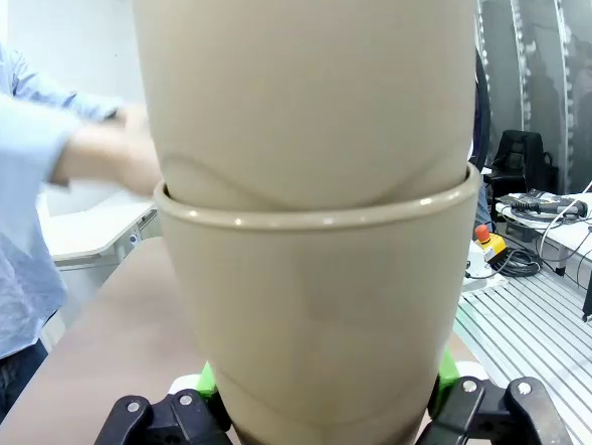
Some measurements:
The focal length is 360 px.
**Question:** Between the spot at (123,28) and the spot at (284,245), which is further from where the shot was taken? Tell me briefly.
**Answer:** The spot at (123,28).

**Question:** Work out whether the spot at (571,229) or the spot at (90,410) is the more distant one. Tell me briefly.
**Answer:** My answer is the spot at (571,229).

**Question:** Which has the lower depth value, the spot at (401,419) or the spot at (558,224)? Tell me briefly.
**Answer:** The spot at (401,419) sits closer.

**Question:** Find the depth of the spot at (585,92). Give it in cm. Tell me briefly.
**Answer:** 203.2 centimetres from the camera.

